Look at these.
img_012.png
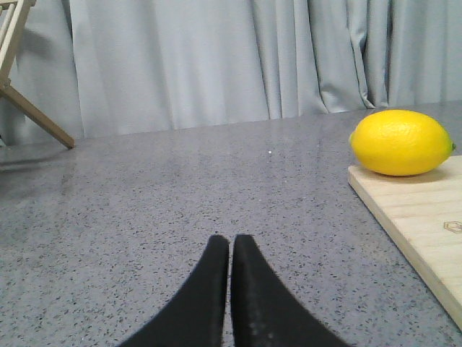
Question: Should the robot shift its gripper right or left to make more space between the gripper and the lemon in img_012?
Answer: left

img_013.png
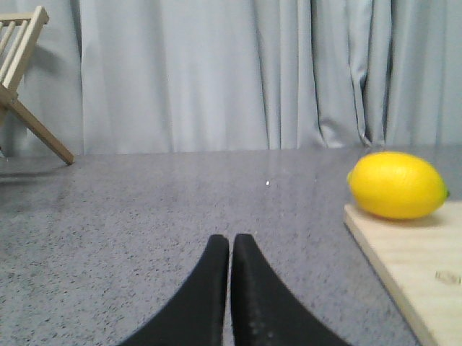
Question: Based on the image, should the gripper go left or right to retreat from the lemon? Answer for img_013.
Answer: left

